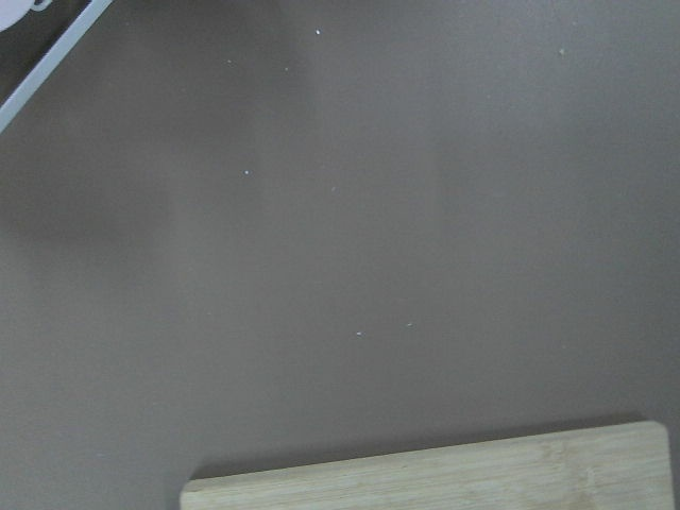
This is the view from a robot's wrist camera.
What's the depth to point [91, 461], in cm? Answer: Its depth is about 31.5 cm.
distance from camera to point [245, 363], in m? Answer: Maybe 0.329 m.
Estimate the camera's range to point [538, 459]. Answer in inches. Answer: I'd estimate 13.0 in.
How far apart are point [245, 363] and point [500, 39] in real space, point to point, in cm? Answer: It's about 29.6 cm.
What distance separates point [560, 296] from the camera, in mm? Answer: It's roughly 358 mm from the lens.
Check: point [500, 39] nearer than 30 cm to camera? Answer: No
